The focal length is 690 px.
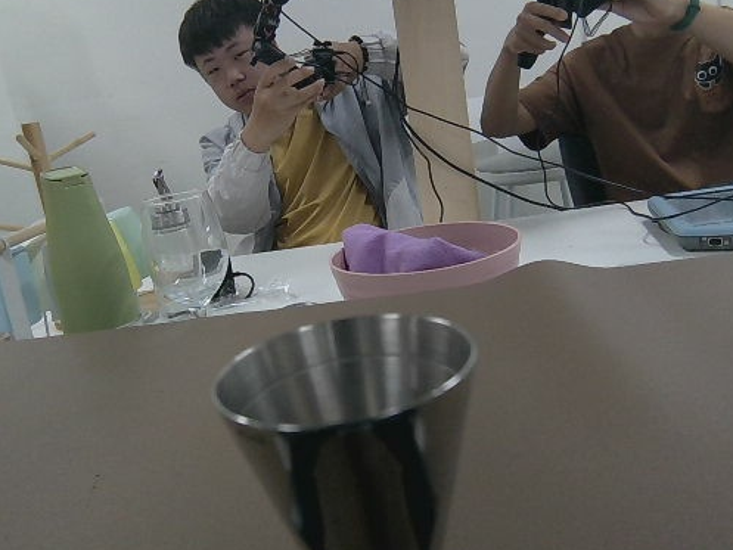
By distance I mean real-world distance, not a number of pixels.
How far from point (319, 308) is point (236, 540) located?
0.908 ft

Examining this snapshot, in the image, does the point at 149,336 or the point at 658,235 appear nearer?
the point at 149,336

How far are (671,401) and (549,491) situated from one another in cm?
8.9

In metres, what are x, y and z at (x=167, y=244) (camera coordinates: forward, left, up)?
(0.640, 0.187, 0.029)

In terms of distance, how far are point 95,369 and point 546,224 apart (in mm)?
813

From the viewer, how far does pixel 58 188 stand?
59.6 cm

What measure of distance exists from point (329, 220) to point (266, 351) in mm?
1364

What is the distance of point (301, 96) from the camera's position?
114.2 cm

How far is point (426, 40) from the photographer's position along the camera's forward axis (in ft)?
3.432

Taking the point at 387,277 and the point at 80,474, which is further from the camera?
the point at 387,277

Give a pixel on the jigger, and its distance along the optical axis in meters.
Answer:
[350, 453], 0.105 meters

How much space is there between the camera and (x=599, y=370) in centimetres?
36.1

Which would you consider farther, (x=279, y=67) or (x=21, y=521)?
(x=279, y=67)

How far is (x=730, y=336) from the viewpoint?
375 mm

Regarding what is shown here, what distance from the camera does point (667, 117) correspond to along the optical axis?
1448 mm

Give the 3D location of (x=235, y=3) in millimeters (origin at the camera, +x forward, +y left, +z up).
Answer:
(1337, 258, 534)

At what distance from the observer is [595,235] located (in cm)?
101.4

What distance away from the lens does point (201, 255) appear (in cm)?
64.9
